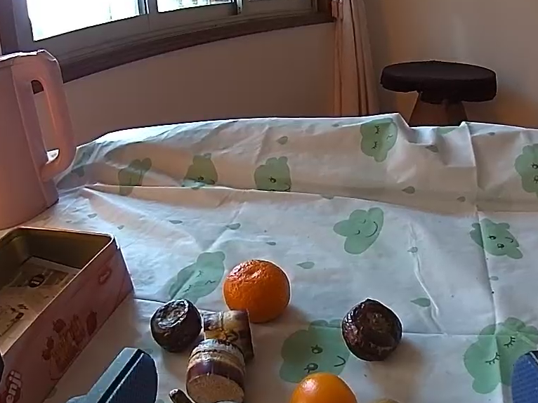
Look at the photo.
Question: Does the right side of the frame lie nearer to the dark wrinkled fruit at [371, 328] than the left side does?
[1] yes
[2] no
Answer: 1

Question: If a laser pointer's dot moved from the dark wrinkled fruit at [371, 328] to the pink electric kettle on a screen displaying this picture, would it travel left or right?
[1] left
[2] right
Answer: 1

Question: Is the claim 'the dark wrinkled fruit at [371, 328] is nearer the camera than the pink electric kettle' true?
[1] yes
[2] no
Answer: 1

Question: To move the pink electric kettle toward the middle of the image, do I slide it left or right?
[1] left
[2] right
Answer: 2

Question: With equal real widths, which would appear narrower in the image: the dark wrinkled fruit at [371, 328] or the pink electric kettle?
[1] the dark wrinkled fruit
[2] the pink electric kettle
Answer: 2

